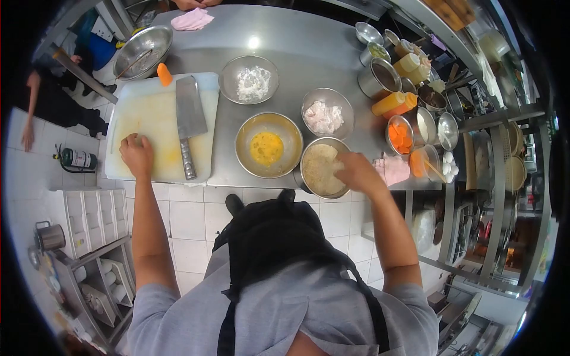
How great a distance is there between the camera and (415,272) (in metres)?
0.277

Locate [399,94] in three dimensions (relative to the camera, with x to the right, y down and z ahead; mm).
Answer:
(385, -273, 481)

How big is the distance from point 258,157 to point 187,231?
110.5cm

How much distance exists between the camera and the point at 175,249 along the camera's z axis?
1201 mm

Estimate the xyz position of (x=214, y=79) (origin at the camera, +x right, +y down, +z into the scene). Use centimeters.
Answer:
(-21.2, -29.0, 46.5)

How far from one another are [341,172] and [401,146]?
0.403m

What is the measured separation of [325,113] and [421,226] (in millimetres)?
1128

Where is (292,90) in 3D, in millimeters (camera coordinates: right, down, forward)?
(25, -317, 629)

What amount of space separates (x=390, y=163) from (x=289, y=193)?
2.834 ft

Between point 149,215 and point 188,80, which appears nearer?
point 149,215

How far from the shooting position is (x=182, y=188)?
1.244 meters

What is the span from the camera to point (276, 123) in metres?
0.488

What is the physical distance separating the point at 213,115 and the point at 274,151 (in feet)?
0.674

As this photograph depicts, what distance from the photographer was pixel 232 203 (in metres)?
1.295

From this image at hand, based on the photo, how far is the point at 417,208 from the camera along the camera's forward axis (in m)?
1.086

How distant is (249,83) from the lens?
52.1 centimetres

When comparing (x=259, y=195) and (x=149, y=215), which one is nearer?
(x=149, y=215)

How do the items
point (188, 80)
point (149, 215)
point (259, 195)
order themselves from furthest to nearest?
point (259, 195) → point (188, 80) → point (149, 215)

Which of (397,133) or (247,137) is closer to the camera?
(247,137)

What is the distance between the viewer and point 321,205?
1.461m

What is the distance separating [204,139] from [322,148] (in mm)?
320

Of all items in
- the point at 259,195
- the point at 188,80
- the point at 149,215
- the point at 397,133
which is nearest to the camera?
the point at 149,215

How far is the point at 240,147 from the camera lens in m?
0.460
